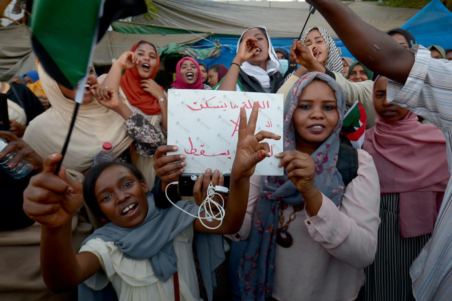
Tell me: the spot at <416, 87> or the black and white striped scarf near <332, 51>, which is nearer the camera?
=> The spot at <416, 87>.
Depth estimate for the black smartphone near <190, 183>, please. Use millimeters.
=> 1081 millimeters.
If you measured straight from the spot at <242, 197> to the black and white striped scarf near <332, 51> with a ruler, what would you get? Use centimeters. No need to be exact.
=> 119 centimeters.
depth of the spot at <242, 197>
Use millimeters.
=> 1065 millimeters.
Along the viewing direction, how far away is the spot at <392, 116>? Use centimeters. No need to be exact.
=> 137 centimeters.
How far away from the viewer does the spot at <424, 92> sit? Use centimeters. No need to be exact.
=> 87 centimeters.
